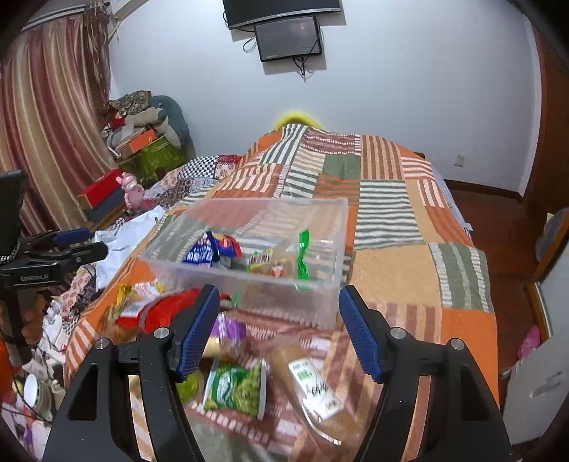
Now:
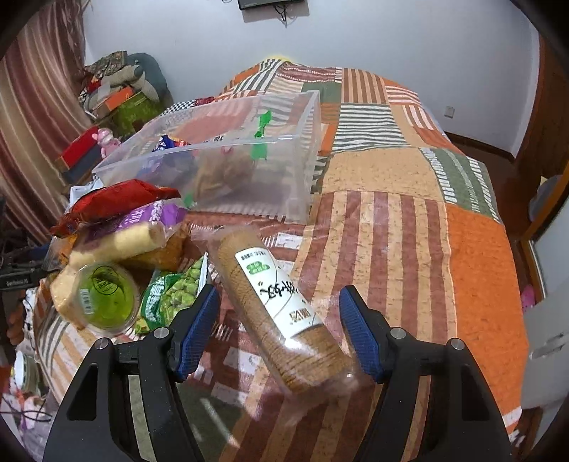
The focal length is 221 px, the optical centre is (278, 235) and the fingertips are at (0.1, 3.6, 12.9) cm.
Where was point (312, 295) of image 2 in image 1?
[336, 385]
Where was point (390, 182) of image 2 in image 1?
[400, 292]
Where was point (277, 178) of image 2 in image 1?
[312, 291]
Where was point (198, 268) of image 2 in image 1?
[258, 370]
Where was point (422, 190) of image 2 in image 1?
[425, 298]
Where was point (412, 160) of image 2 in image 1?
[421, 264]
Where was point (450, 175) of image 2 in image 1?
[450, 277]
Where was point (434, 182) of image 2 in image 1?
[436, 289]
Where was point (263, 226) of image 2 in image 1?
[301, 330]
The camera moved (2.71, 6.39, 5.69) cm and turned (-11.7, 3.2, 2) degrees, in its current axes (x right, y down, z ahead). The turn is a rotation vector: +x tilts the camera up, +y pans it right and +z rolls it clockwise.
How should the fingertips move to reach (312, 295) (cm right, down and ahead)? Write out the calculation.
In image 1: (336, 385)
Lens distortion: too large to triangulate
Estimated depth ≈ 13.7 cm
Right of the camera ≈ 2.2 cm
Down from the camera ≈ 3.9 cm
Offset = (right, down, depth) - fingertips = (2.2, 3.9, 13.7) - (0.1, 3.6, 12.9) = (2.1, 0.3, 0.8) cm
Would closing now pinch that exact spot? maybe
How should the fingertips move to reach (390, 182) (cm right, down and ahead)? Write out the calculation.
In image 1: (400, 292)
Lens distortion: too large to triangulate
Estimated depth ≈ 18.1 cm
Right of the camera ≈ 10.4 cm
Down from the camera ≈ -4.9 cm
Offset = (right, down, depth) - fingertips = (10.4, -4.9, 18.1) - (0.1, 3.6, 12.9) = (10.3, -8.5, 5.2) cm
Would closing now pinch that exact spot? no
